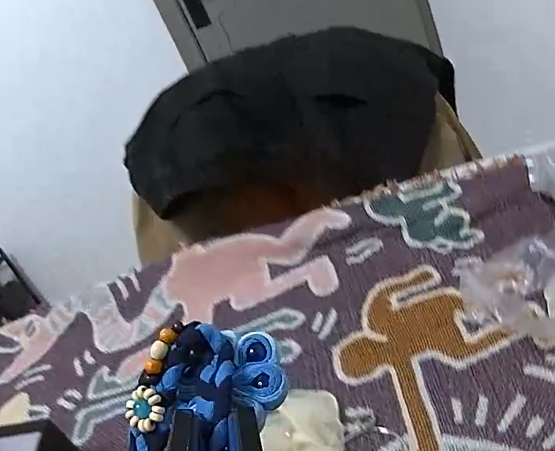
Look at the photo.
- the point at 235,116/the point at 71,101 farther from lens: point at 71,101
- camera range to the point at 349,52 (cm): 66.9
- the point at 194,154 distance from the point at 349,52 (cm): 26.8
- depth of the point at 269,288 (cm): 48.4
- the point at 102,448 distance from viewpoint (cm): 36.8
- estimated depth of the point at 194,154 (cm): 68.0
